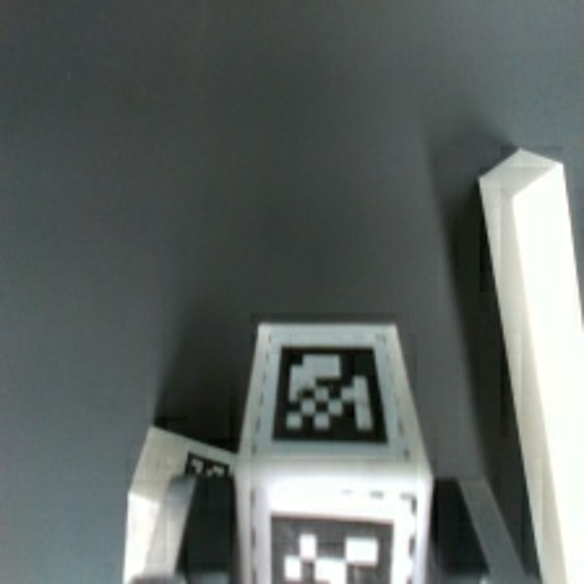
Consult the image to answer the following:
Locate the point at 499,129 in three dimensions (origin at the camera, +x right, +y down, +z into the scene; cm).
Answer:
(9.2, -4.0, 18.7)

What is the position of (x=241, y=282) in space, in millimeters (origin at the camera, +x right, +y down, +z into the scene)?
(-26, -1, 195)

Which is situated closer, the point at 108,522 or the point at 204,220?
the point at 204,220

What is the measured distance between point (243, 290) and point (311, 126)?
53 mm

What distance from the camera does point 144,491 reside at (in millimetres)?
179

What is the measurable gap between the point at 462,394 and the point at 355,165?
86 mm

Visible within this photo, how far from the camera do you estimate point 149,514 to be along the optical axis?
177 millimetres

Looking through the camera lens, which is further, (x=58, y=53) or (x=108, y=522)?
(x=108, y=522)

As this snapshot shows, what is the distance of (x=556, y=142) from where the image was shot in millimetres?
189

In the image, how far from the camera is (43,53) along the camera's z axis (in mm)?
175

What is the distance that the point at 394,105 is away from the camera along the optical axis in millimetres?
184

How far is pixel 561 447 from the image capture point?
6.96 inches

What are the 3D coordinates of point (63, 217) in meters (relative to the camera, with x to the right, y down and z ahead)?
(-0.105, -0.018, 0.187)

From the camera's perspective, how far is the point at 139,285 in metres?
0.193

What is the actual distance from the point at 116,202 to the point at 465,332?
0.168 meters

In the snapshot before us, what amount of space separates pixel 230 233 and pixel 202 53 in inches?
1.80

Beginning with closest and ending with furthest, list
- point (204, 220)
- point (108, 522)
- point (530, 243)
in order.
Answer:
point (530, 243), point (204, 220), point (108, 522)

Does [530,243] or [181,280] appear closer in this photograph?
[530,243]

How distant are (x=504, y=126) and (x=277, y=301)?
0.113 meters

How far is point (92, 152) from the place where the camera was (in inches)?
7.20

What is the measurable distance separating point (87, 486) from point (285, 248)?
121 mm

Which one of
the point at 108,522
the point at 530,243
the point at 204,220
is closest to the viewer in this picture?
the point at 530,243

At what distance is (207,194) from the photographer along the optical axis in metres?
0.188
